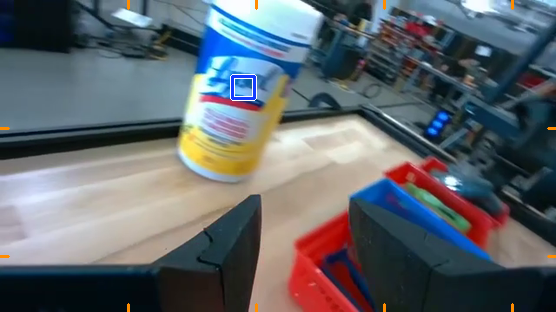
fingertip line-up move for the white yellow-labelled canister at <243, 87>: Left: 0.050 m / up: 0.026 m.
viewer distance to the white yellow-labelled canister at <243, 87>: 0.297 m.
